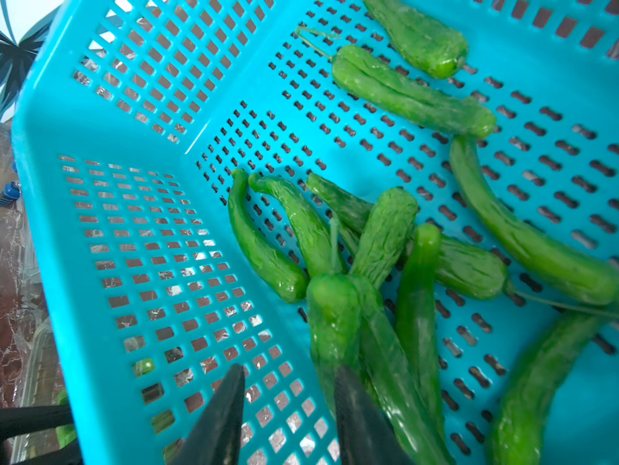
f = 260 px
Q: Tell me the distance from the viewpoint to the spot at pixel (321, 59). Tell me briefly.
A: 19.8 centimetres or so.
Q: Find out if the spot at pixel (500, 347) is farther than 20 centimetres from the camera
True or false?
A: false
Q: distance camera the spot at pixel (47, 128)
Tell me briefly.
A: Estimated at 16.3 centimetres.
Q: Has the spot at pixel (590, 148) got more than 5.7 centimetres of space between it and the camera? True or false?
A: true
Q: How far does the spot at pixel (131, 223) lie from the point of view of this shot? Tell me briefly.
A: It's 15.4 centimetres away.
